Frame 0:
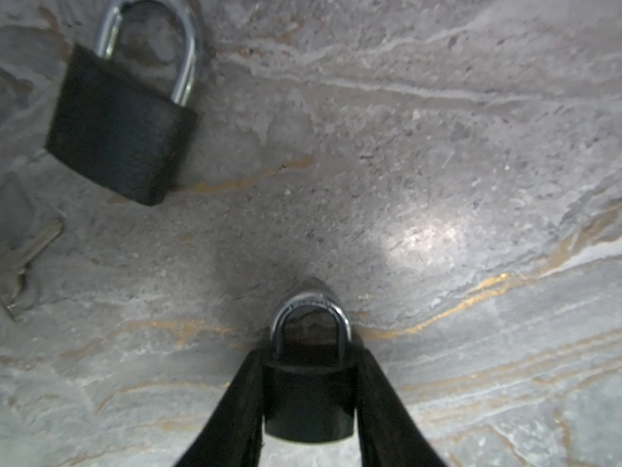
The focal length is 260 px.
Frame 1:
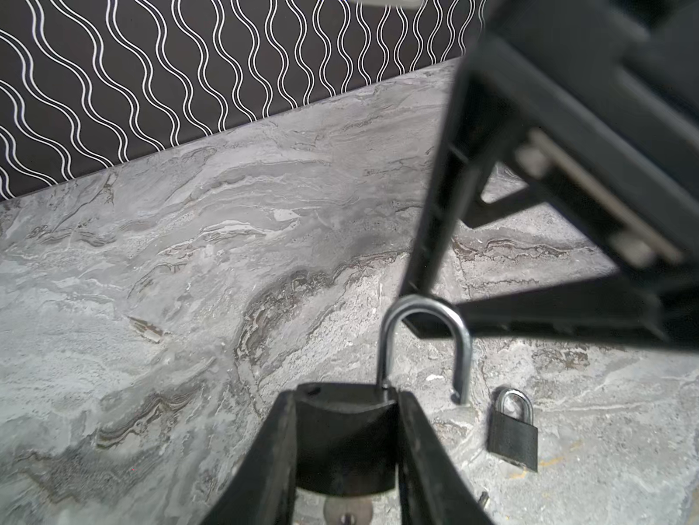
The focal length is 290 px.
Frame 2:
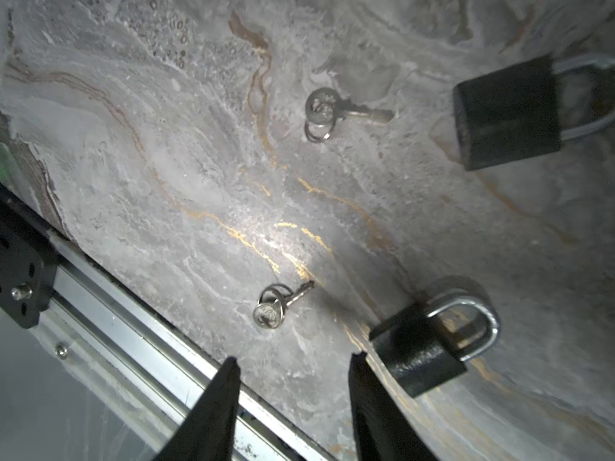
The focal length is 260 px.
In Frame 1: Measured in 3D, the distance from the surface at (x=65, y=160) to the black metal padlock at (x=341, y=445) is 60.1 cm.
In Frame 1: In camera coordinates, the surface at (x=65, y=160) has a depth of 44.9 cm.
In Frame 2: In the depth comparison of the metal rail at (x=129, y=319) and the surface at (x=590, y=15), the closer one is the surface at (x=590, y=15).
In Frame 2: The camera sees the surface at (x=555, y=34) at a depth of 9.8 cm.
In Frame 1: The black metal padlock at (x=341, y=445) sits 9.0 cm from the camera.
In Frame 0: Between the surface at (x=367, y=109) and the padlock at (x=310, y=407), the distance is 8.8 cm.
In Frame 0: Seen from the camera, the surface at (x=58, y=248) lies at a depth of 8.9 cm.
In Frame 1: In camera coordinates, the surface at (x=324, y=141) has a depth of 45.9 cm.
